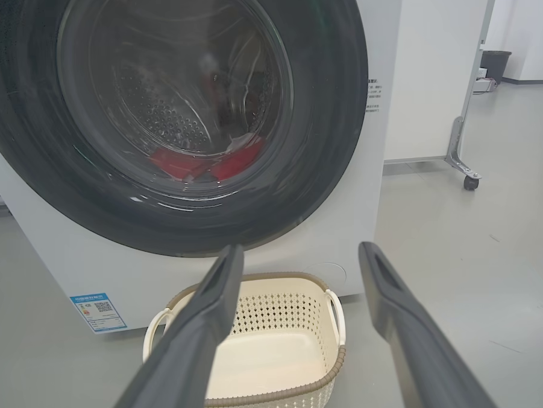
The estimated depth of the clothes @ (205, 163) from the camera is 20.6 inches.
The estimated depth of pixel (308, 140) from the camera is 17.1 inches.
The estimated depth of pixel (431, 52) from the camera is 39.0 inches.
